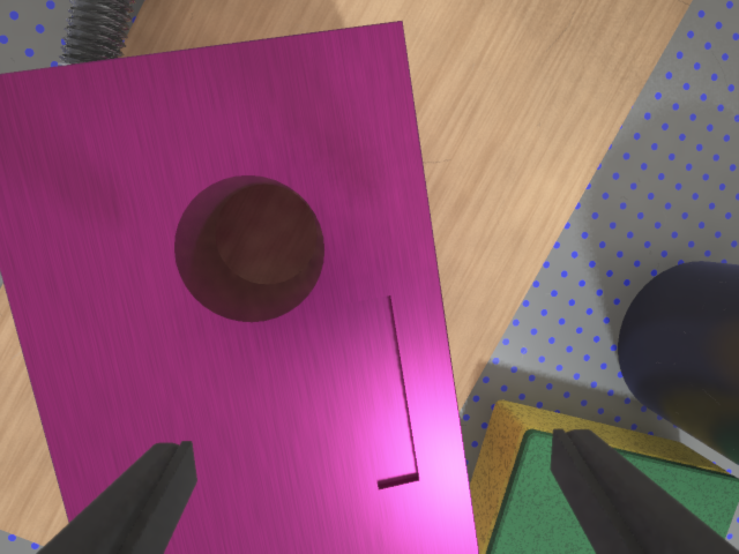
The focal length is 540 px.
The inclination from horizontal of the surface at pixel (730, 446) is 89 degrees.
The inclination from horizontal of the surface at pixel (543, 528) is 0 degrees.
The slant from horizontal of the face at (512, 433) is 90 degrees.
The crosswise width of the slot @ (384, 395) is 14 mm.
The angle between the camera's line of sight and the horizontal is 79 degrees.
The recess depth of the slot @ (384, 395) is 3 mm.
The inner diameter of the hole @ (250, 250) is 43 mm.
